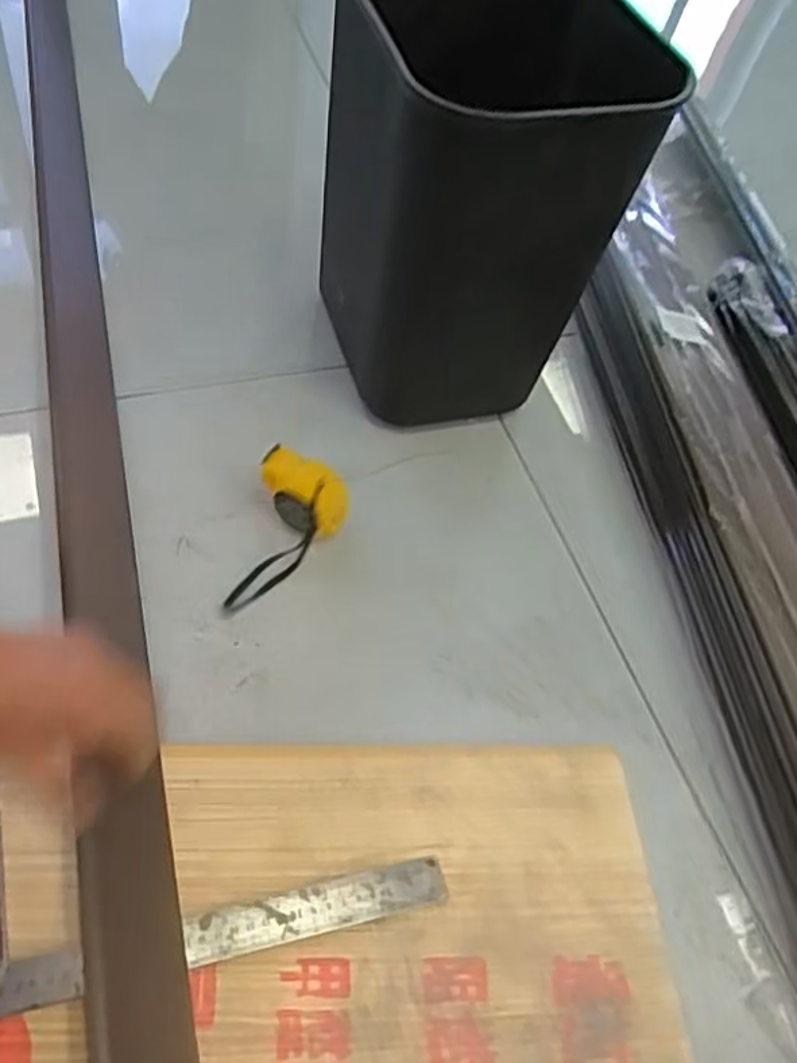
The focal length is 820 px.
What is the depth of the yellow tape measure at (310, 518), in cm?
65.5
